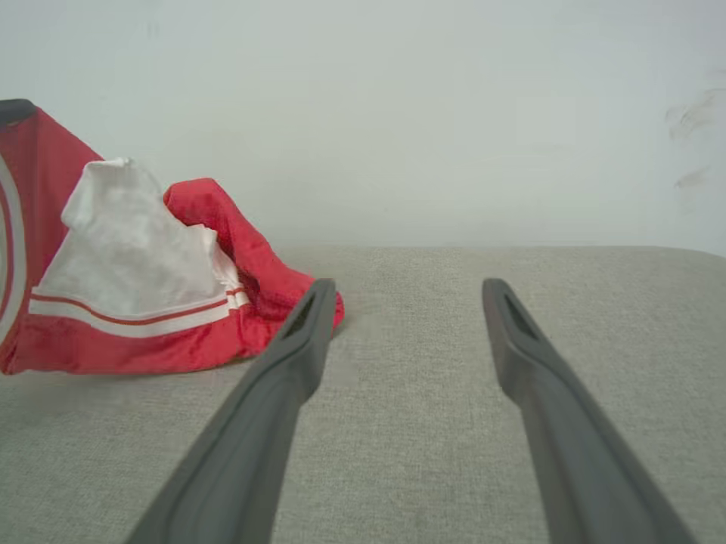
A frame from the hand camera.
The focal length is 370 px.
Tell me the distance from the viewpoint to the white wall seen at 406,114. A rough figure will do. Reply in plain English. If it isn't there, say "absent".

Around 20 inches.

